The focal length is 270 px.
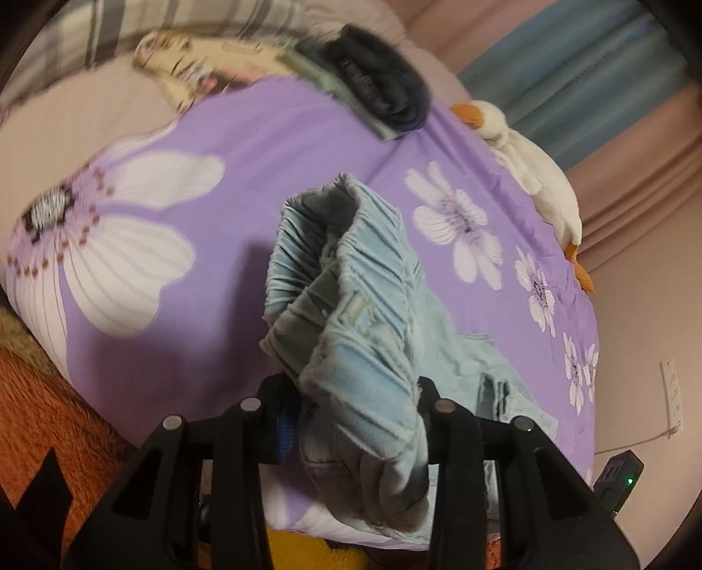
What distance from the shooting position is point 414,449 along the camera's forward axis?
0.067 meters

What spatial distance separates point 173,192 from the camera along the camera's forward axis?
5.65 inches

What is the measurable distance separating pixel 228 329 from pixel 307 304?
72 millimetres

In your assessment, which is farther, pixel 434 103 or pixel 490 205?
pixel 490 205

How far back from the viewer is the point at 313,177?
229mm

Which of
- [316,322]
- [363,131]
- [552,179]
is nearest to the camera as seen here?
[316,322]

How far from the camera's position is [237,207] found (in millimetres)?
170

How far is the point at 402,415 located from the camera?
7.0cm

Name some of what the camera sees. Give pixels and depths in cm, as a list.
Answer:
- purple flowered bedsheet [245, 145]: 19.2 cm
- pale blue denim pants [351, 281]: 9.0 cm

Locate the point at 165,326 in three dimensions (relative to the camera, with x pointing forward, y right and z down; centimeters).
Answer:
(11.6, -9.8, 2.1)

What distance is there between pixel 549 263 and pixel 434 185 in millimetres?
508

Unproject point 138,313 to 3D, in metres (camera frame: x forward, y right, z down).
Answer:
(0.109, -0.112, 0.014)

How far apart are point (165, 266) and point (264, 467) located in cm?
12.6

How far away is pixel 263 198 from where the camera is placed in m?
0.187

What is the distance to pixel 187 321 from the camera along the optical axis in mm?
124

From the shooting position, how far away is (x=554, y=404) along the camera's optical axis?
377 millimetres

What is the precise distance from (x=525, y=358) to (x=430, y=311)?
252 mm

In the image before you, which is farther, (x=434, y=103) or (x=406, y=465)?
(x=434, y=103)
